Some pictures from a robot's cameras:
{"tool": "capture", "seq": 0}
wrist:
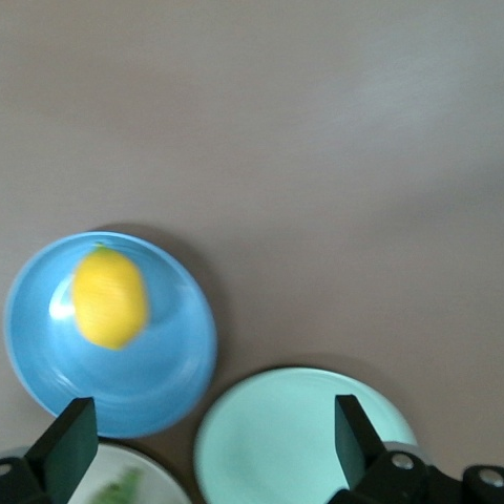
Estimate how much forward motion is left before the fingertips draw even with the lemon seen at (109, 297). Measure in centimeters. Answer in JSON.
{"estimate_cm": 15.9}

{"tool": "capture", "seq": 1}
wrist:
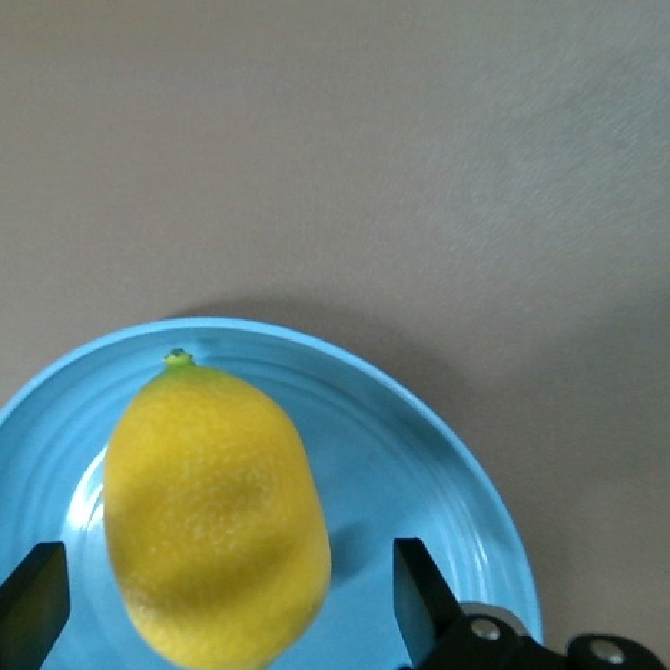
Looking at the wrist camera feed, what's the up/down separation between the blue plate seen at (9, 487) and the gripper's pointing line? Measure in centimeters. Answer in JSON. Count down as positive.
{"down_cm": -0.7}

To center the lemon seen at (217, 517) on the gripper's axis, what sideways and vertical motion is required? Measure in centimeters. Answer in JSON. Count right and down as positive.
{"right_cm": -0.2, "down_cm": -2.3}

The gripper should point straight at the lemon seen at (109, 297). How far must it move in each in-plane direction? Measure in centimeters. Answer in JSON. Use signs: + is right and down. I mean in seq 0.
{"right_cm": -9.3, "down_cm": -0.7}

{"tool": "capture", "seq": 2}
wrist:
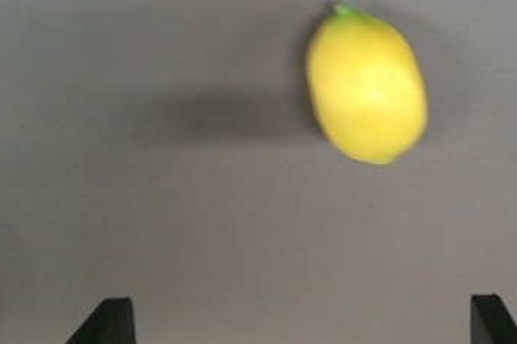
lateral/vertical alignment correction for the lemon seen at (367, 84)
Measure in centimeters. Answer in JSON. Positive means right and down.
{"right_cm": 2.5, "down_cm": -4.9}

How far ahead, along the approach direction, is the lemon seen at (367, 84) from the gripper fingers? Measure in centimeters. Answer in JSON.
{"estimate_cm": 14.1}

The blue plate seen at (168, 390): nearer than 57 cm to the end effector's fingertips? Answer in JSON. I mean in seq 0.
{"estimate": true}

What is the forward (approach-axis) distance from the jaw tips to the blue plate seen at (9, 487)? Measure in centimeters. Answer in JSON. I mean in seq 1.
{"estimate_cm": 3.1}

